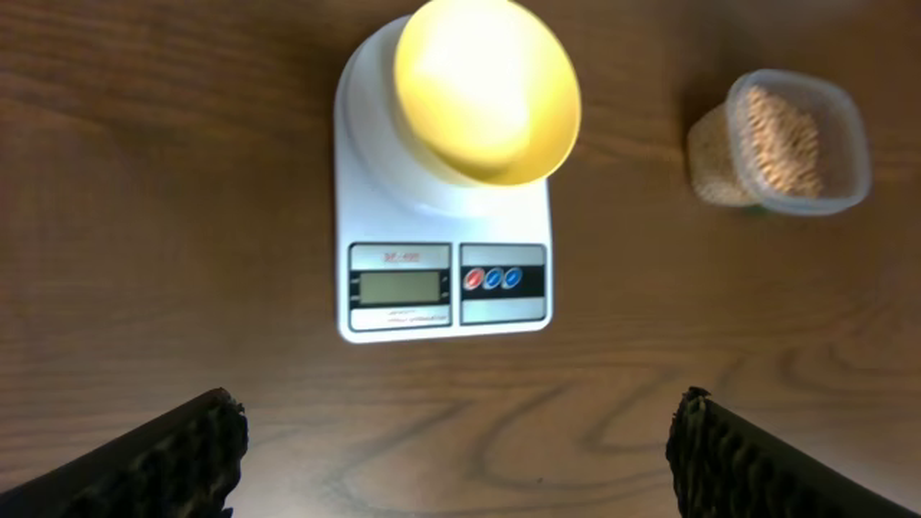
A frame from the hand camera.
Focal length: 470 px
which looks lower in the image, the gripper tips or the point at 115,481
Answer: In the image, the point at 115,481 appears lower than the gripper tips.
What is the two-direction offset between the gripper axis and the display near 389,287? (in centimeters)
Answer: To line the gripper up with the display near 389,287 in its own frame, it should move 4.7 centimeters left and 7.3 centimeters down.
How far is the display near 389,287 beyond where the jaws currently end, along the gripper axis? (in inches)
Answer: 7.4 inches from the fingertips.
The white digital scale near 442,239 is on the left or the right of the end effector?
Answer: Left!
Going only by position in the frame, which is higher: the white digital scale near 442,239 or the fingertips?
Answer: The white digital scale near 442,239 is higher in the frame.
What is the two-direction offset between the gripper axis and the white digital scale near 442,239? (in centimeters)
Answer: Move the gripper 1.4 centimeters left and 5.2 centimeters down.
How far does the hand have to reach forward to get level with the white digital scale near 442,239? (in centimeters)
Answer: About 21.4 centimeters along the axis.
